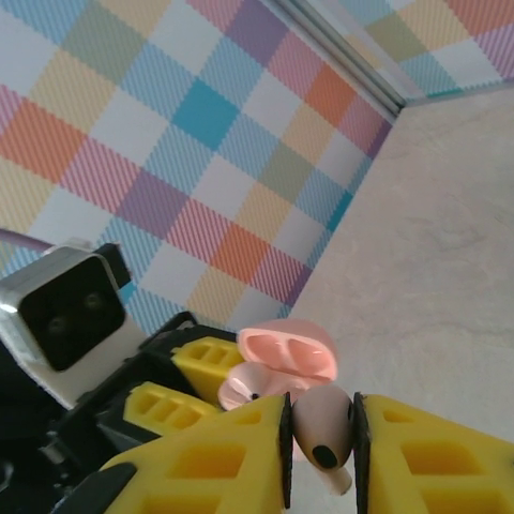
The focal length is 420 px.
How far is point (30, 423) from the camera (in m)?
0.24
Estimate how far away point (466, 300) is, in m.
0.49
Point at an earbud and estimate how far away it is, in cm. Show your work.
Location: (322, 412)
Opposite edges: (296, 440), (351, 440)
Apparent size = 351 - 296 = 55 px
Physical size ≈ 1.1 cm
Depth = focal length * physical size / apparent size = 420 * 1.1 / 55 = 8.4 cm
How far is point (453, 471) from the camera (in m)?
0.07
